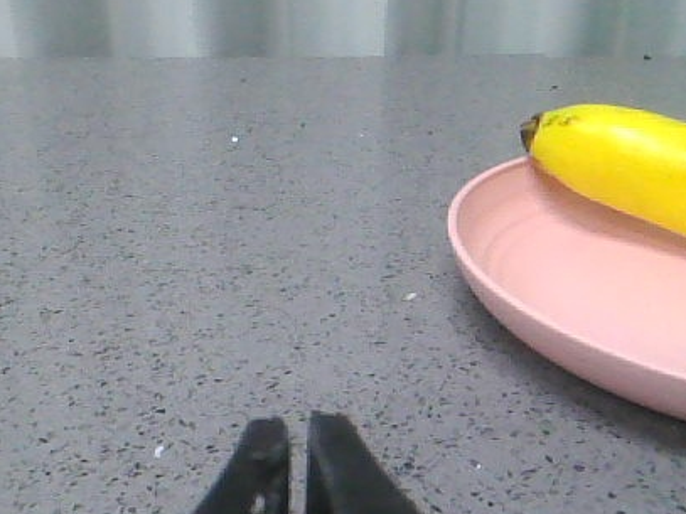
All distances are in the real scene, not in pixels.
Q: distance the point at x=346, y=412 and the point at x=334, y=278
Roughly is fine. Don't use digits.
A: eighty-five millimetres
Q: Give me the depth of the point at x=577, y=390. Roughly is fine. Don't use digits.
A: two hundred fifty-nine millimetres
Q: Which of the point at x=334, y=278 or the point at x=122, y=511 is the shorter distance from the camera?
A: the point at x=122, y=511
